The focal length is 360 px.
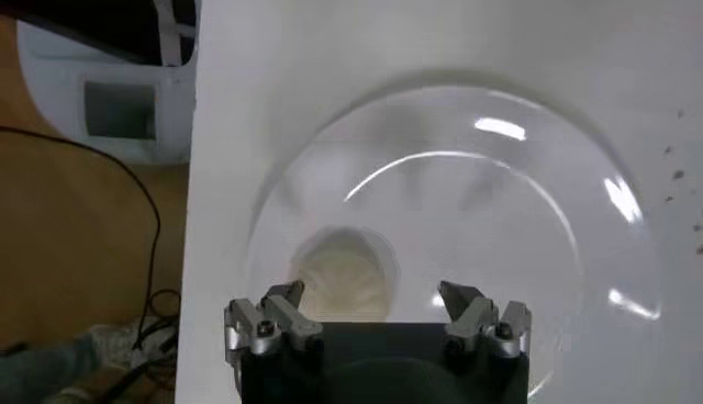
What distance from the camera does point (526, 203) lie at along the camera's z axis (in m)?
0.294

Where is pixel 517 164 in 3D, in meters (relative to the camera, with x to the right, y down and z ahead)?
(0.131, -0.032, 0.290)

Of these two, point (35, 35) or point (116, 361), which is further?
point (116, 361)

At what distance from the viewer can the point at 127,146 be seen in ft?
2.753

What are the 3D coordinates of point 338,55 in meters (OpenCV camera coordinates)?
(-0.014, -0.124, 0.301)

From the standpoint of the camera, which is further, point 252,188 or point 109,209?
point 109,209

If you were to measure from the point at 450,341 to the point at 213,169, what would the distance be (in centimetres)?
24.2

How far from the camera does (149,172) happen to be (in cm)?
103.3

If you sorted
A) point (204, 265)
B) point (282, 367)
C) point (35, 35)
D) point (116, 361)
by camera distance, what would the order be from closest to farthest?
1. point (282, 367)
2. point (204, 265)
3. point (35, 35)
4. point (116, 361)

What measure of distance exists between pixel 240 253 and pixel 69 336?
1.159m

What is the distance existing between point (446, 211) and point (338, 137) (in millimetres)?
107

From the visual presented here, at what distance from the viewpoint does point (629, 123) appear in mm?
294

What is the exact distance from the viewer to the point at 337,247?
0.987ft

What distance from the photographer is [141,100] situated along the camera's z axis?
32.40 inches

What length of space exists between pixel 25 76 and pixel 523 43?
3.545ft

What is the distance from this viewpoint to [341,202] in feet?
0.978

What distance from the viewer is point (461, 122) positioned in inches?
11.21

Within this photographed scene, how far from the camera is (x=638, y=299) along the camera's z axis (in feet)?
0.932

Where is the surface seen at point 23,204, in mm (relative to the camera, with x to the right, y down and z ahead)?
(-1005, 3, 1080)

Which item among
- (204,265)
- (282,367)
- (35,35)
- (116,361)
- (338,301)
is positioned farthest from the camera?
(116,361)

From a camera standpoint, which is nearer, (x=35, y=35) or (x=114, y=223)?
(x=35, y=35)

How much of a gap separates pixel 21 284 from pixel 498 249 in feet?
4.598

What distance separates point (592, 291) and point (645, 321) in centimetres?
4.4
